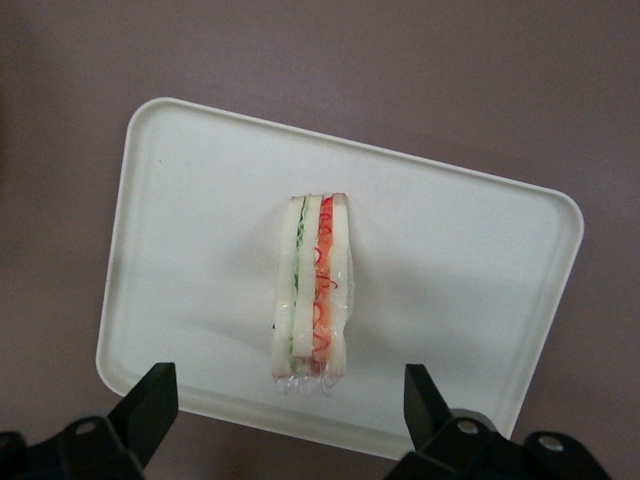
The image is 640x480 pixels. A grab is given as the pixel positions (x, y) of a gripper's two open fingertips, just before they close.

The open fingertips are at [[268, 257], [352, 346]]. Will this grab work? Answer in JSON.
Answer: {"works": false, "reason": "slips"}

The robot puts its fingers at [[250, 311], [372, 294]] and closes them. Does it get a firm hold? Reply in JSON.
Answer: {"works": true}

